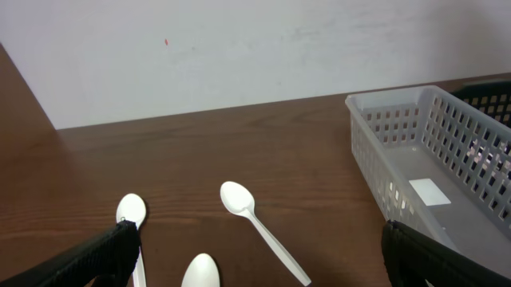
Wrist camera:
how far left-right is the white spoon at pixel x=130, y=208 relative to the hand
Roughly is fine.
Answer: 17 cm to the left
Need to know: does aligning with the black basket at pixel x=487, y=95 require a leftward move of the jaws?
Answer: no
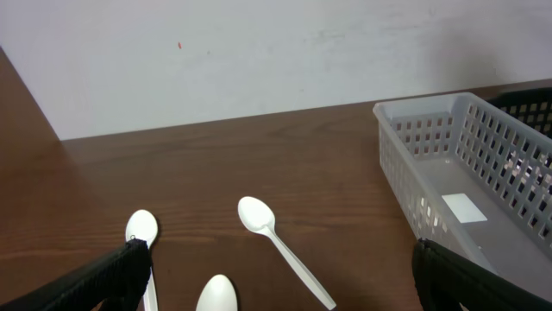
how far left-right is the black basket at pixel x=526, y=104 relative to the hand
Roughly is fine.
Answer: 31 cm to the right
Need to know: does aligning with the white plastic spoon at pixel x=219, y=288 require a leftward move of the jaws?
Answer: yes
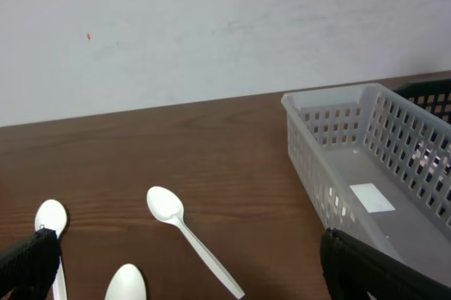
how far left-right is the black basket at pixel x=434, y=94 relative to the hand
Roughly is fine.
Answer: 31 cm to the right
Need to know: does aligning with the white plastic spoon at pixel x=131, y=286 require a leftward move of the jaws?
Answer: yes
